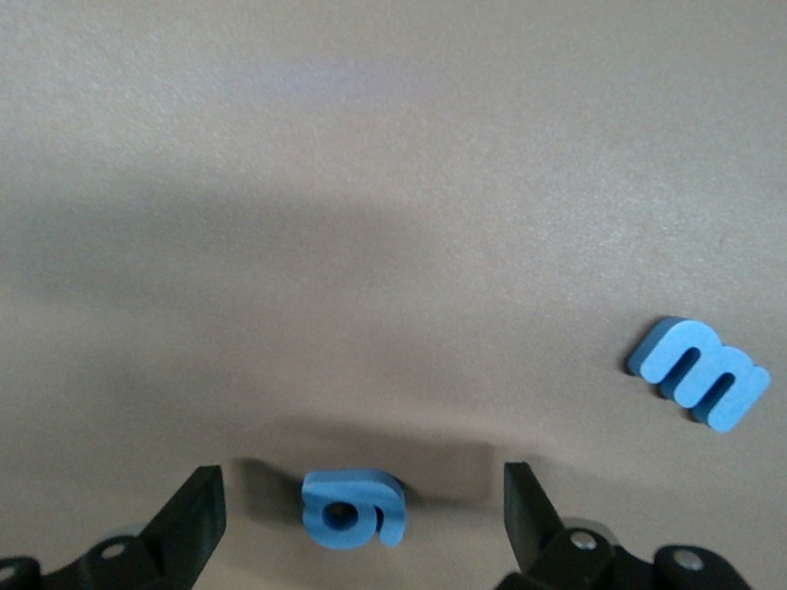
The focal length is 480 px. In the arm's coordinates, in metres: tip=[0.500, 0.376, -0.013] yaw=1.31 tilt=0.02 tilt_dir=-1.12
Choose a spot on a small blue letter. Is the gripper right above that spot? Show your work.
Small blue letter: pixel (354, 508)
Where the gripper would land: (364, 470)
Offset right in the image ~ -0.003 m
Offset up in the image ~ -0.008 m
Image right, in the arm's axes = (cos(yaw), sin(yaw)) = (cos(1.31), sin(1.31)) = (0.258, 0.966)
Image up, in the arm's axes = (-sin(yaw), cos(yaw)) = (-0.966, 0.258)
Move = offset right * image right + offset up * image up = -0.003 * (0.258, 0.966) + (-0.008) * (-0.966, 0.258) = (0.007, -0.005) m
Goal = tip + move = (0.500, 0.376) + (0.007, -0.005) = (0.507, 0.371) m
Length of the move = sqrt(0.007**2 + (-0.005)**2) = 0.009 m
Lined up (within 0.02 m)? 0.009 < 0.02, so yes
